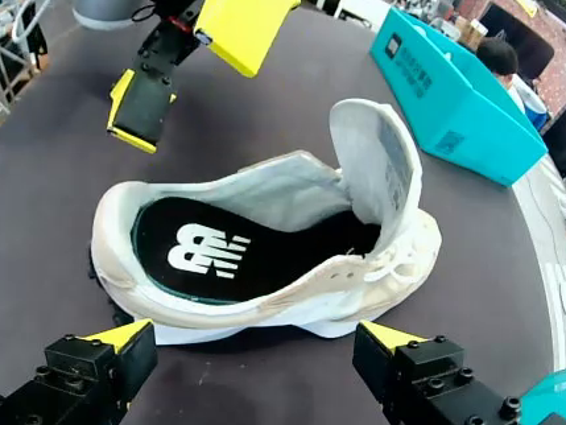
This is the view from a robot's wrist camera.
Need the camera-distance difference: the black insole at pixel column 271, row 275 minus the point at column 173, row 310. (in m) 0.05
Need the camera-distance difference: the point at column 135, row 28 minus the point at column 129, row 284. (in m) 0.30
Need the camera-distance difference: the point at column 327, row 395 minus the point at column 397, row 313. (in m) -0.06
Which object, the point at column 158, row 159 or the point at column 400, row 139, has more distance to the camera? point at column 158, row 159
